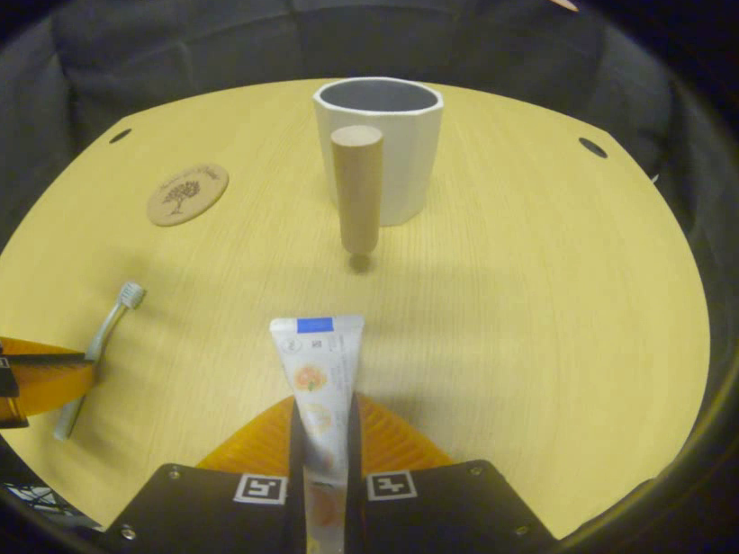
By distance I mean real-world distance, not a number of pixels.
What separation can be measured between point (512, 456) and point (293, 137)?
0.379 metres

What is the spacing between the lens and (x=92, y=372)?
5.16 inches

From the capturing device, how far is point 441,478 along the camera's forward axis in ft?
0.218

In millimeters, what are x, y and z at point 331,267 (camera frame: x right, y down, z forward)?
(-25, -7, 192)

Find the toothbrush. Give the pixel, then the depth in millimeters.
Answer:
(130, 296), 165 millimeters

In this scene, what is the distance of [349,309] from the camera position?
6.91 inches

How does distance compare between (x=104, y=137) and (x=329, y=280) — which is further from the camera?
(x=104, y=137)

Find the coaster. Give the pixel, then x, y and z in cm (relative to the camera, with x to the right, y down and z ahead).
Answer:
[188, 194], at (-17.0, -9.2, 22.6)

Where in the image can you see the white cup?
[382,144]

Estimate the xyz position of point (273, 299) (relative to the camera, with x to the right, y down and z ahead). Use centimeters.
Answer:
(-6.2, 1.7, 17.8)

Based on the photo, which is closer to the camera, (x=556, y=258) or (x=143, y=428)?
(x=143, y=428)

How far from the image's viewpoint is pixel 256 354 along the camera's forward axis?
0.520 ft

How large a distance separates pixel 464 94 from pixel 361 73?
0.229 m

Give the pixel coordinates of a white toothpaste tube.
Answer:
[316, 369]

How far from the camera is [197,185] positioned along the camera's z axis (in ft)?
0.763

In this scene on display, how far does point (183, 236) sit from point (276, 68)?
1.737 feet

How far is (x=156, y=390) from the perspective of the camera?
0.138m

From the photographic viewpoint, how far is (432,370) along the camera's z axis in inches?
6.15

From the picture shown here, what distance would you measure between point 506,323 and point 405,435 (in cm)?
10.9

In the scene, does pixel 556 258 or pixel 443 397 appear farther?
pixel 556 258

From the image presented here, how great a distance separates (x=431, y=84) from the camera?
39.1 centimetres
